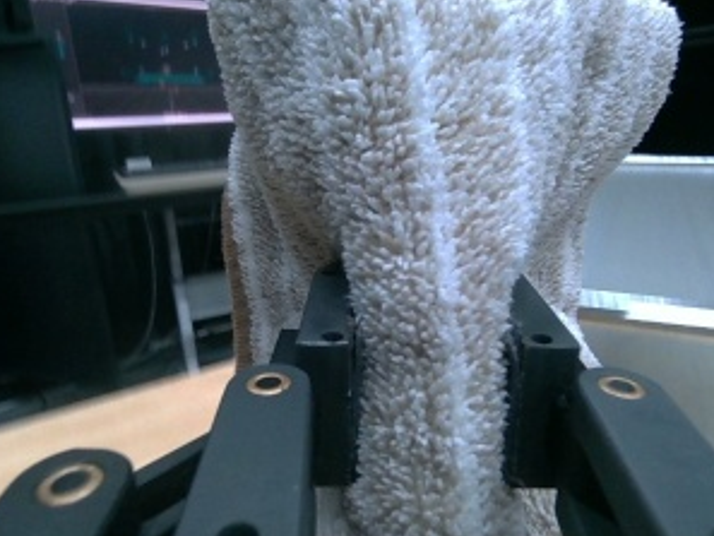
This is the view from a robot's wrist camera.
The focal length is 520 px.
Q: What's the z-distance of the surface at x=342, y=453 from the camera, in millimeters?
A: Depth: 80 mm.
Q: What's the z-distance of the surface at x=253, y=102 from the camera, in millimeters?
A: Depth: 88 mm.
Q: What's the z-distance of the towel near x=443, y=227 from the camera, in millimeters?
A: Depth: 79 mm.
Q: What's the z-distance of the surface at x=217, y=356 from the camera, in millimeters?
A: Depth: 1796 mm.
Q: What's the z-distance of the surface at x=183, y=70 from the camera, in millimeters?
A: Depth: 1548 mm.
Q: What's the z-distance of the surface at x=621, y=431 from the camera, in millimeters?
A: Depth: 62 mm.
